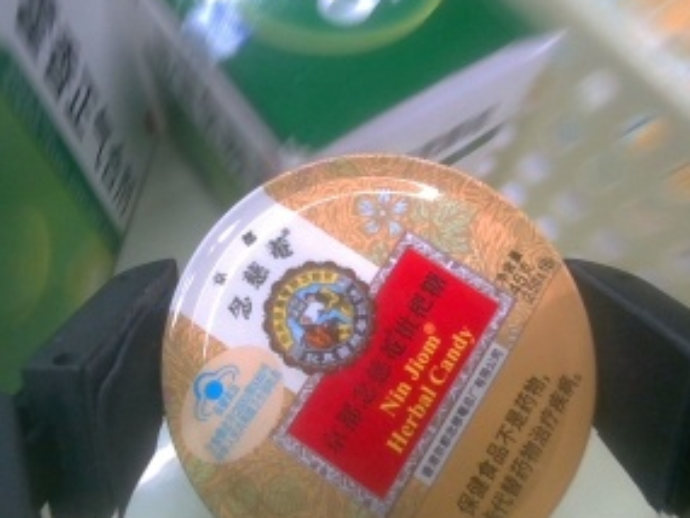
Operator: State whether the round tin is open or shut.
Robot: Shut
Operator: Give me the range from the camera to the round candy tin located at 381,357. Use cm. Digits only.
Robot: 7.6
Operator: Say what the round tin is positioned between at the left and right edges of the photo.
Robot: The round tin is between two black gripper fingers.
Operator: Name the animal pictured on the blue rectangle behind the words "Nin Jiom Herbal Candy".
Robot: The rectangle behind those words is red, not blue, and no animal is plainly shown on it.
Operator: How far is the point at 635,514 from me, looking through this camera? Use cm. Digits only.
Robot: 15.6
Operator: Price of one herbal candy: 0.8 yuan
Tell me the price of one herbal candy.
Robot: One herbal candy costs 0.8 yuan.
